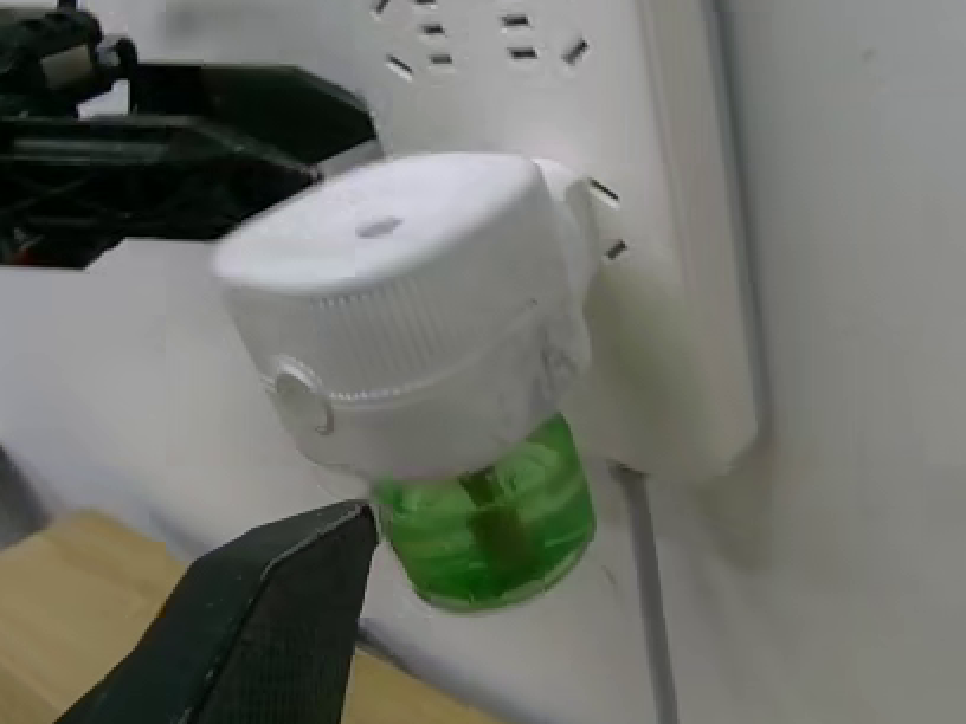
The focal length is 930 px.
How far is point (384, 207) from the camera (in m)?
0.165
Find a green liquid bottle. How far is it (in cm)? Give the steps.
Position in the image: (481, 526)
Edge pixels: (401, 562), (588, 489)
Apparent size = sqrt((588 - 401)^2 + (562 - 489)^2) = 201 px
Actual size ≈ 4.1 cm
Distance from the camera = focal length * actual size / apparent size = 930 * 4.1 / 201 = 19.0 cm
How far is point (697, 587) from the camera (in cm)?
29.4
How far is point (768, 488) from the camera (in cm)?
25.2
